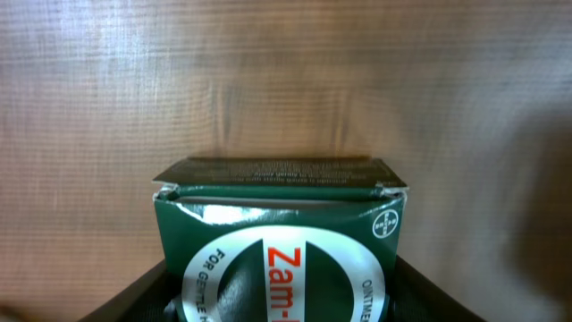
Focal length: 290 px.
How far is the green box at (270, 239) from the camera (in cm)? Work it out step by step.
True span ≈ 5.8 cm
Edges: (162, 239), (397, 239)
Apparent span = 397 − 162 = 235 px
Depth = focal length × true span / apparent span = 290 × 5.8 / 235 = 7.2 cm
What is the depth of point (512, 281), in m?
0.111
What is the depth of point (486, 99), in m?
0.088
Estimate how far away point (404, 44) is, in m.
0.083
